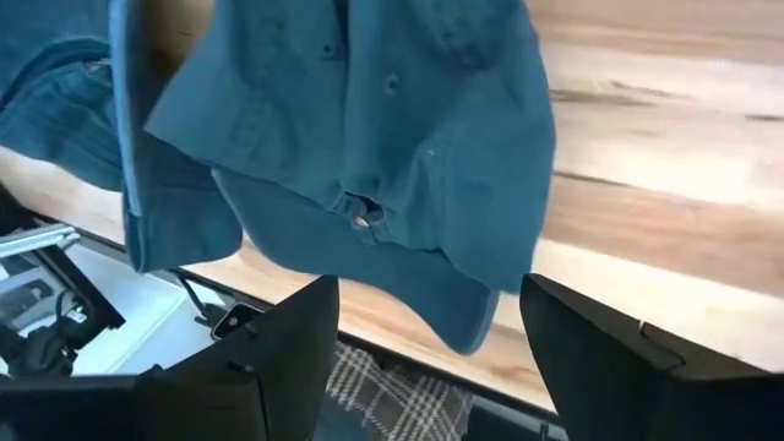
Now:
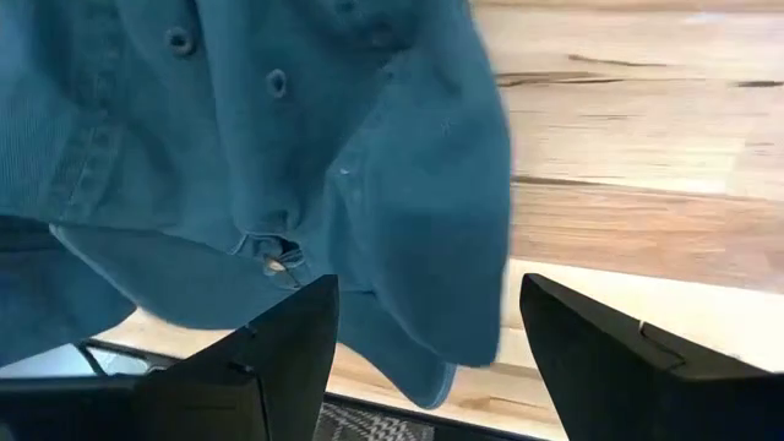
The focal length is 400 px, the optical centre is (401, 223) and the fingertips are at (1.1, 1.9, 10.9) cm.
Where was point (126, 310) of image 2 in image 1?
[237, 245]
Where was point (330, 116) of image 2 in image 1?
[425, 111]
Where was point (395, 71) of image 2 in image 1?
[477, 83]
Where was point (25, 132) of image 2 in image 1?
[216, 102]
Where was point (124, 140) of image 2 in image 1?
[272, 114]
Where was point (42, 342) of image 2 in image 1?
[183, 258]
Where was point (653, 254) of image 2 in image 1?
[669, 250]
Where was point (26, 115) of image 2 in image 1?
[219, 90]
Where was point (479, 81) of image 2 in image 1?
[538, 97]
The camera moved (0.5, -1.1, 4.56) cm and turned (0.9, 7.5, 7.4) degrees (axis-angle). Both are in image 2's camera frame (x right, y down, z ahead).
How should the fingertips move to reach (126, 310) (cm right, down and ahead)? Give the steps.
In image 1: (237, 245)
Lens distortion: small
Corrected for the turn = (237, 245) rotated by (-0.9, -7.5, -7.4) degrees = (177, 279)
Disparity in x = 177 − 126 = 51 px
Pixels from centre = 177 − 401 = -224 px
Depth = (focal length × move right − pixels from centre × move ahead) / disparity = (400 × 0.5 − (-224) × 4.56) / 51 = (200 − (-1021.44)) / 51 = 1221.44 / 51 = 23.9 cm
Right of the camera ≈ -16.6 cm
Down from the camera ≈ 5.3 cm
From the fingertips = (right, down, depth) − fingertips = (-16.6, 5.3, 23.9) − (1.1, 1.9, 10.9) = (-17.7, 3.4, 13.0) cm
If I closed now, would that point be between the fingertips? no
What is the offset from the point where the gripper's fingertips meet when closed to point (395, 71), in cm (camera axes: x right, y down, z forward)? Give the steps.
In image 1: (477, 83)
Lens distortion: small
Corrected for the turn = (477, 83) rotated by (-0.9, -7.5, -7.4) degrees = (406, 87)
Disparity in y = 87 − 71 = 16 px
Pixels from centre = 87 − 223 = -136 px
Depth = (focal length × move down − pixels from centre × move ahead) / disparity = (400 × (-1.1) − (-136) × 4.56) / 16 = (-440 − (-620.16)) / 16 = 180.16 / 16 = 11.3 cm
Right of the camera = (x − centre x) × depth / focal length = (395 − 401) × 11.3 / 400 = -0.2 cm
Down from the camera = (y − centre y) × depth / focal length = (71 − 223) × 11.3 / 400 = -4.3 cm
From the fingertips = (right, down, depth) − fingertips = (-0.2, -4.3, 11.3) − (1.1, 1.9, 10.9) = (-1.3, -6.2, 0.4) cm
If I closed now, would that point be between the fingertips? no
